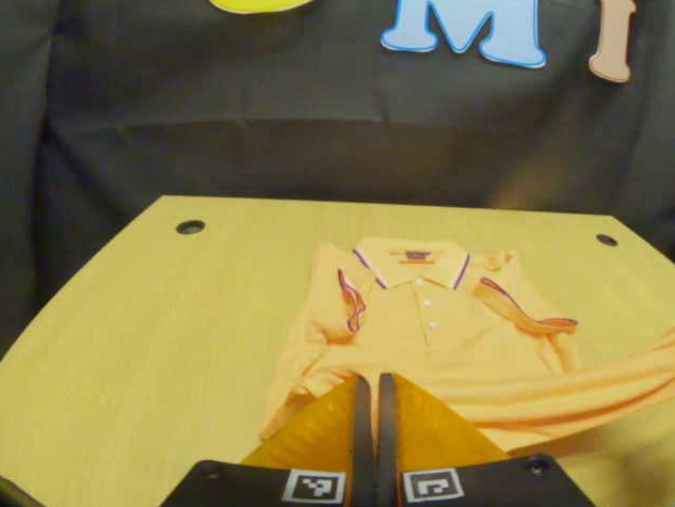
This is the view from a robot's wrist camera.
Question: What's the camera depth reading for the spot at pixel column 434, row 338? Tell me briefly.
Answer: Roughly 382 mm.

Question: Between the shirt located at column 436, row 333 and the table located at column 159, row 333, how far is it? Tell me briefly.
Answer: Somewhere around 337 mm.

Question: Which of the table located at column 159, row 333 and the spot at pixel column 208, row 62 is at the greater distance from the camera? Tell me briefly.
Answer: The more distant is the spot at pixel column 208, row 62.

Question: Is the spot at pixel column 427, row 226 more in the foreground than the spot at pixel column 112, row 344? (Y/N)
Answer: N.

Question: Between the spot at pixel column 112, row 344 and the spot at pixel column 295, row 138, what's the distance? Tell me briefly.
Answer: 606 mm

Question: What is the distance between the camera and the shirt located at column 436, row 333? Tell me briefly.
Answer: 389 mm.

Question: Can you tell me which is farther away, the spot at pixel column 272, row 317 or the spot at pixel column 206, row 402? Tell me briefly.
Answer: The spot at pixel column 272, row 317, I'd say.

